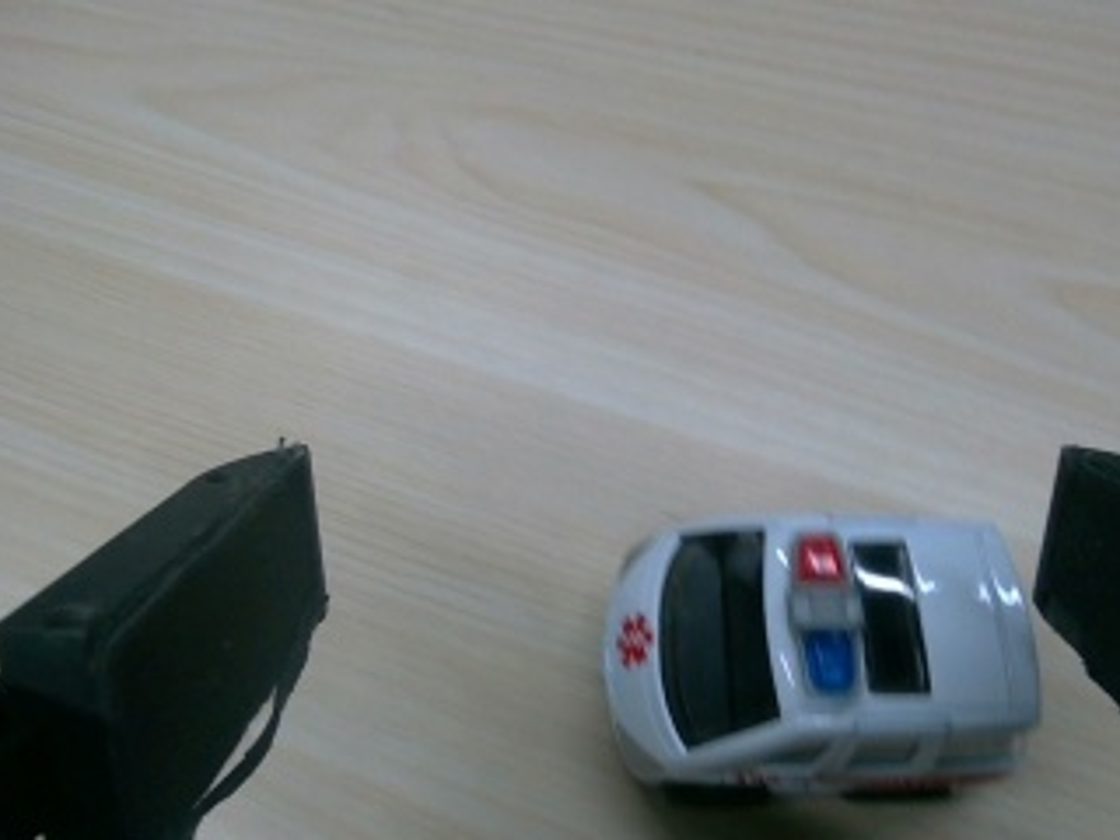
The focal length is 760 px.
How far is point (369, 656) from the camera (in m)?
0.137
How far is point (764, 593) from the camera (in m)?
0.104
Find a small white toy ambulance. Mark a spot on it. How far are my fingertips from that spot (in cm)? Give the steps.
Where the fingertips would meet: at (671, 463), depth ≈ 11.2 cm
Small white toy ambulance: at (820, 670), depth ≈ 9.9 cm
Ahead = object depth - fingertip depth = 9.9 - 11.2 = -1.3 cm
Right of the fingertips ≈ 1.8 cm
Down from the fingertips ≈ 2.6 cm
Straight-line distance = √(ahead² + right² + down²) = √((-1.3)² + 1.8² + 2.6²) = 3.4 cm
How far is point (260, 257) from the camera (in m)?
0.184
